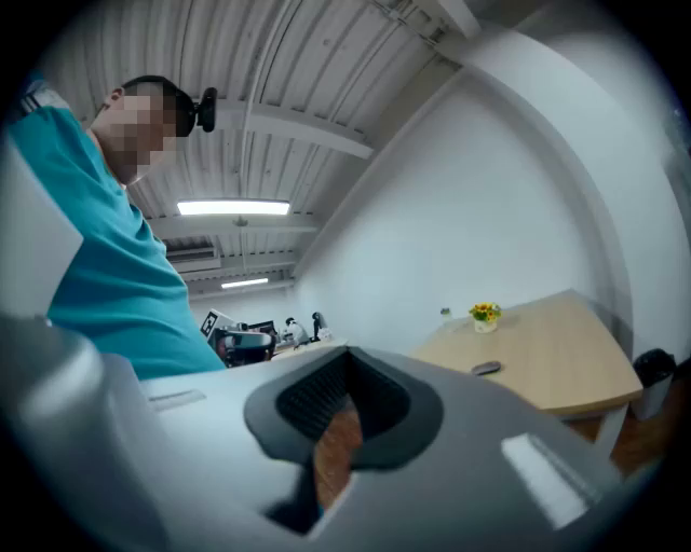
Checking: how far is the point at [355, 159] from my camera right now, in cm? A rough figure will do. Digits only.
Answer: 188
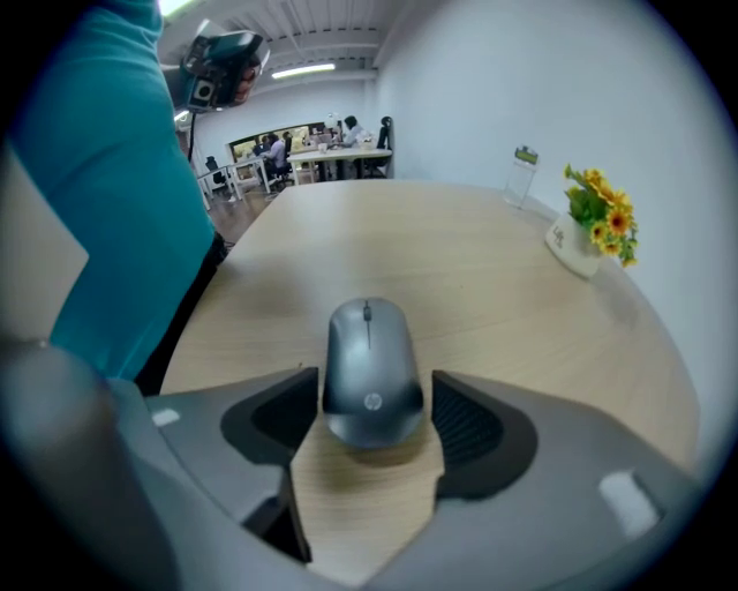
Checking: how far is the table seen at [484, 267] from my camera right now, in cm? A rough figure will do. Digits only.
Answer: 20
